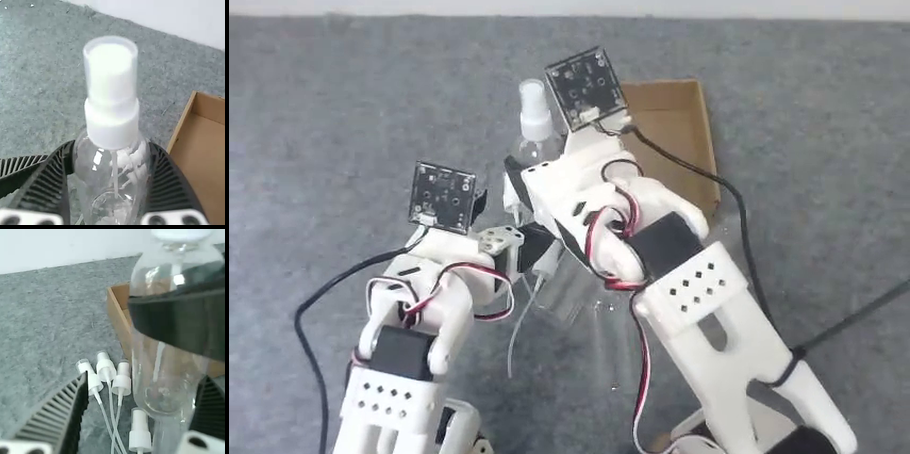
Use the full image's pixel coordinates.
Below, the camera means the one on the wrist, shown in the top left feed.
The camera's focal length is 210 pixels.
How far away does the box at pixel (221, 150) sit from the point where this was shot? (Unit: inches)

Roughly 11.5 inches from the viewpoint.

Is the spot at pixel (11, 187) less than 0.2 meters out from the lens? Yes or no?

Yes.

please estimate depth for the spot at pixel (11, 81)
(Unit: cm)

It's roughly 39.9 centimeters from the lens.

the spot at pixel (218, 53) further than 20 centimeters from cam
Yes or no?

Yes.

